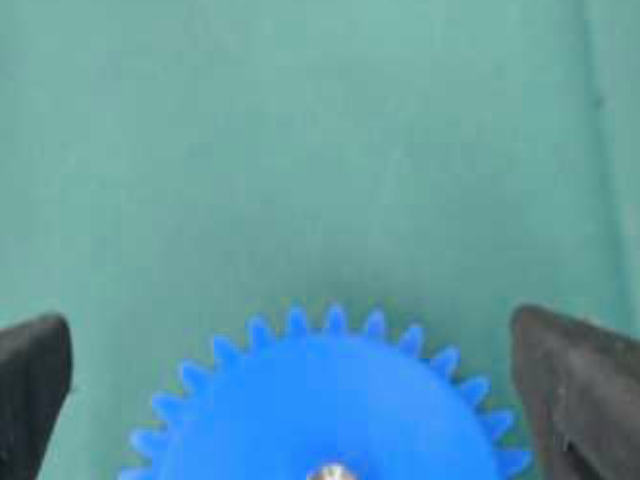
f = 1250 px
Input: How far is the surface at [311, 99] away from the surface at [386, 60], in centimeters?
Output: approx 2.2 cm
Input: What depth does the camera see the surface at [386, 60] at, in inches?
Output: It's 13.0 in away.
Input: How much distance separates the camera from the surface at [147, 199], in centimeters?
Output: The camera is 31.9 cm from the surface at [147, 199].
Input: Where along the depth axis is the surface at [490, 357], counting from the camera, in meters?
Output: The surface at [490, 357] sits about 0.308 m away.
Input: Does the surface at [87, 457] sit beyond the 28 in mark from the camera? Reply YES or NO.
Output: NO
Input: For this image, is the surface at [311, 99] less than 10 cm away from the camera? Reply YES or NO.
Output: NO
